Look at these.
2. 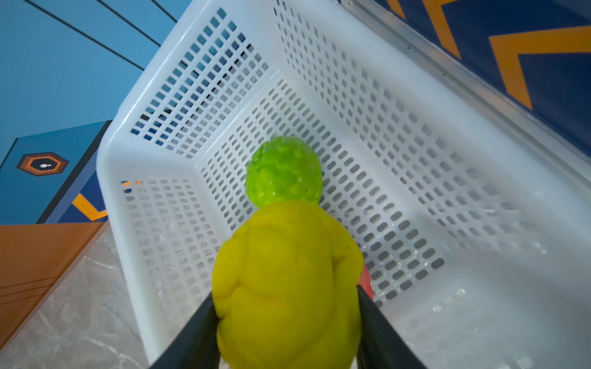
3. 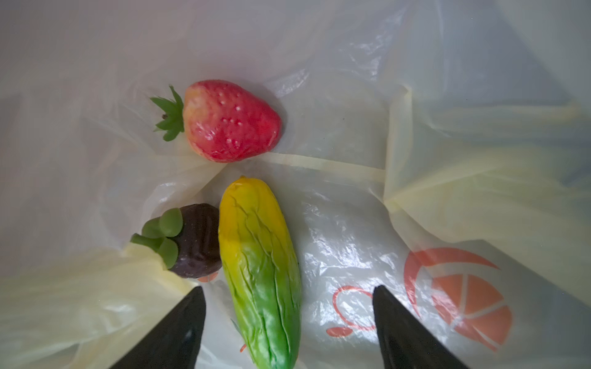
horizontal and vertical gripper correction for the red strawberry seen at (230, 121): left: 3.8 centimeters, up: 5.6 centimeters
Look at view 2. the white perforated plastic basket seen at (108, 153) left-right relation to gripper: left
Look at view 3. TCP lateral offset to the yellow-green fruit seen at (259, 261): left: 1.7 centimeters
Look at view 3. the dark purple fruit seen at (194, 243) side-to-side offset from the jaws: left: 7.0 centimeters
